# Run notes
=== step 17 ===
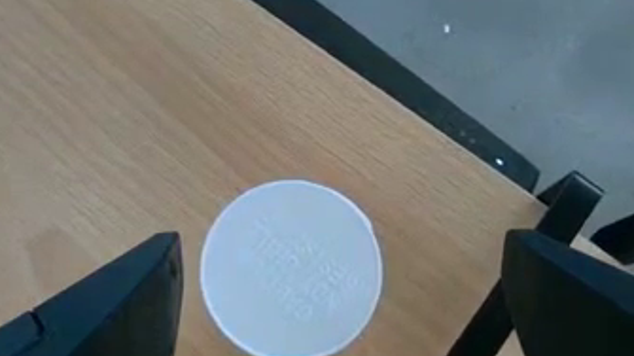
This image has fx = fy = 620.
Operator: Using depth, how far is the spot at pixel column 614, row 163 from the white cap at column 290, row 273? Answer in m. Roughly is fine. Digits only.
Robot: 1.31
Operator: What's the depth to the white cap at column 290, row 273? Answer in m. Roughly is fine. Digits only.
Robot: 0.15
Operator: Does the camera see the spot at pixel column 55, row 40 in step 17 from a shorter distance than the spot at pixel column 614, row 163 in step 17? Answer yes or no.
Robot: Yes
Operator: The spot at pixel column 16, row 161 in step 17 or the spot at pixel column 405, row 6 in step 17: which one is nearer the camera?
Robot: spot at pixel column 16, row 161 in step 17
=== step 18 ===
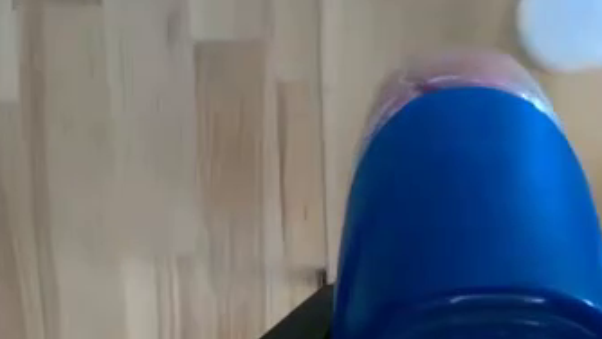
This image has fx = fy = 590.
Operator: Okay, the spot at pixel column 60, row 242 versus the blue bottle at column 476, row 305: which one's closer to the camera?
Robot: blue bottle at column 476, row 305
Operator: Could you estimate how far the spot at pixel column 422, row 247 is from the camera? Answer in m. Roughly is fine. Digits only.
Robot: 0.07
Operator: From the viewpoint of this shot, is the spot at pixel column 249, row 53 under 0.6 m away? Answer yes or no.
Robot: Yes
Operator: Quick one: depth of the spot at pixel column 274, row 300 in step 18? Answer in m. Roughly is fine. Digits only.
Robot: 0.35
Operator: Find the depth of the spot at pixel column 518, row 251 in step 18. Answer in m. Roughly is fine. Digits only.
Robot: 0.07
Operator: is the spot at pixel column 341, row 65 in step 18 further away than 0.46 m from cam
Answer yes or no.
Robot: No
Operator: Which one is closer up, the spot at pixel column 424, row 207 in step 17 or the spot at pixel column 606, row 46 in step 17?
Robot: spot at pixel column 424, row 207 in step 17
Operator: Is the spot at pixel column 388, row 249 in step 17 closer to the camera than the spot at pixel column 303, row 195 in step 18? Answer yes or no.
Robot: Yes
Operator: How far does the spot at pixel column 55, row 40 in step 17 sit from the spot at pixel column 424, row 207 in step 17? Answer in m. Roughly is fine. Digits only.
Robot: 0.16
